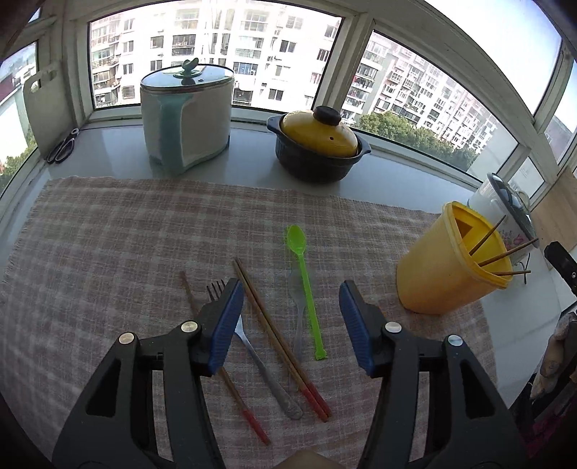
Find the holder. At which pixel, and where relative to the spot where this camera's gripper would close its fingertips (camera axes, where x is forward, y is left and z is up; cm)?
(447, 267), offset (7.3, -18.0, -1.0)

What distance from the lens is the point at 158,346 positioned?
2.51 inches

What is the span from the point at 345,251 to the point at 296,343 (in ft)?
0.506

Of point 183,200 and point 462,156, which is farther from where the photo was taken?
point 462,156

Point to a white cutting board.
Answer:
(47, 108)

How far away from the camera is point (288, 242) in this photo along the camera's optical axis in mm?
290

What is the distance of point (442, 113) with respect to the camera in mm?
488

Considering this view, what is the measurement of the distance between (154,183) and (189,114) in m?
0.130

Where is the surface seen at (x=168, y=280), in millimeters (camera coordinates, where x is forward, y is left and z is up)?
(232, 144, -63)

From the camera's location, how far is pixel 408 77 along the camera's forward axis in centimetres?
41.5

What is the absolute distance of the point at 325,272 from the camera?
0.292m

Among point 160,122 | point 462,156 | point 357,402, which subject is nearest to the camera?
point 357,402

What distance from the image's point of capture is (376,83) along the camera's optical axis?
440 mm

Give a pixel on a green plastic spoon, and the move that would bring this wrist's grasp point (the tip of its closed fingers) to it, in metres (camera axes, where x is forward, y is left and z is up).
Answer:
(296,239), offset (0.162, -0.009, 0.019)

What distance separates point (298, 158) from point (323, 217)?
104mm

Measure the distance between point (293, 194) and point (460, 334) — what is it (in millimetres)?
392

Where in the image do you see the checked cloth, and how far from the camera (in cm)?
(108, 235), 23.8 cm

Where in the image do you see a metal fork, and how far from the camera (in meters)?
(260, 364), 0.203 meters

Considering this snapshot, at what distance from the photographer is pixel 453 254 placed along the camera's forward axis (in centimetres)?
19.4

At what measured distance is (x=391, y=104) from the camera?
19.13 inches

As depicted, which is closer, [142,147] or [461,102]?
[142,147]

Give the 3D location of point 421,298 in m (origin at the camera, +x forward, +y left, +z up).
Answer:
(0.251, -0.177, -0.095)

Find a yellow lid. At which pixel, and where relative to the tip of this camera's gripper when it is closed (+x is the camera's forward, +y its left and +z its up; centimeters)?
(319, 144), offset (20.3, -4.8, 16.7)
